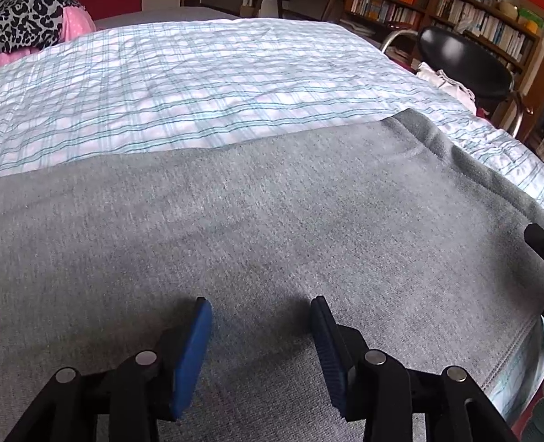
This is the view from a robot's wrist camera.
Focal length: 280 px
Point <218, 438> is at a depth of eight centimetres.
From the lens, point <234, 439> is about eight centimetres away.
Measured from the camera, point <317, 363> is eleven centimetres away.
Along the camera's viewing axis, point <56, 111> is twenty-six centimetres out.
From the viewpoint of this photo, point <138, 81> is thirty-three centimetres away.
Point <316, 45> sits fifty-four centimetres from the camera.
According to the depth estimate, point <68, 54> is thirty-six centimetres from the camera.
